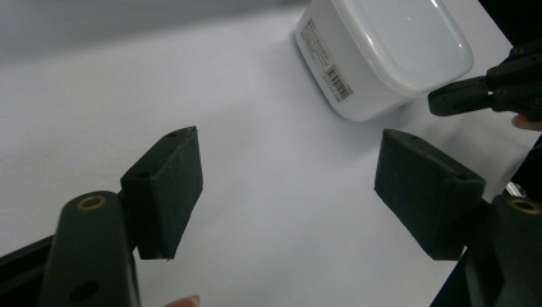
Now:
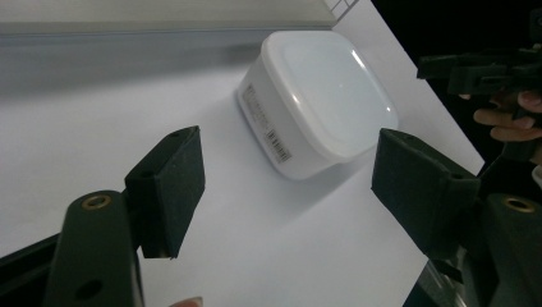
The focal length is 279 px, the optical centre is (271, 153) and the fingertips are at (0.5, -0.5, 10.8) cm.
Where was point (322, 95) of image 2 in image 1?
[389, 25]
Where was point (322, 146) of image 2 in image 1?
[391, 78]
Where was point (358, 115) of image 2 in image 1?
[427, 48]
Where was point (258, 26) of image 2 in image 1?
out of view
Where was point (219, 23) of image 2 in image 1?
out of view
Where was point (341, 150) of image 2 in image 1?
[411, 82]
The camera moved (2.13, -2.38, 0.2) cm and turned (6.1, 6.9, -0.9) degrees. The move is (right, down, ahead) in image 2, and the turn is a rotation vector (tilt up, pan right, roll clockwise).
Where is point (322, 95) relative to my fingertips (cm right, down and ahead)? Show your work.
In image 1: (389, 25)
Lens distortion: small
With the camera's turn undone = (389, 25) rotated by (-6.1, -6.9, 0.9) degrees = (349, 65)
Disparity in y = 65 - 95 = -30 px
Pixels from centre = 65 - 153 = -88 px
Depth = (focal length × move down - pixels from centre × move ahead) / disparity = (279 × (-2.38) - (-88) × 0.2) / (-30) = (-664.02 - (-17.6)) / (-30) = -646.42 / (-30) = 21.5 cm
Right of the camera = (x - centre x) × depth / focal length = (322 - 271) × 21.5 / 279 = 3.9 cm
Down from the camera = (y - centre y) × depth / focal length = (95 - 153) × 21.5 / 279 = -4.5 cm
Offset = (right, down, depth) - fingertips = (3.9, -4.5, 21.5) - (0.5, -0.5, 10.8) = (3.4, -4.0, 10.7) cm
Between the fingers? no
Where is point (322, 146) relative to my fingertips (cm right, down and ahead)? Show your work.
In image 1: (391, 78)
Lens distortion: small
With the camera's turn undone = (391, 78) rotated by (-6.1, -6.9, 0.9) degrees = (352, 113)
Disparity in y = 113 - 146 = -33 px
Pixels from centre = 113 - 153 = -40 px
Depth = (focal length × move down - pixels from centre × move ahead) / disparity = (279 × (-2.38) - (-40) × 0.2) / (-33) = (-664.02 - (-8)) / (-33) = -656.02 / (-33) = 19.9 cm
Right of the camera = (x - centre x) × depth / focal length = (322 - 271) × 19.9 / 279 = 3.6 cm
Down from the camera = (y - centre y) × depth / focal length = (146 - 153) × 19.9 / 279 = -0.5 cm
Offset = (right, down, depth) - fingertips = (3.6, -0.5, 19.9) - (0.5, -0.5, 10.8) = (3.1, 0.0, 9.1) cm
Between the fingers? no
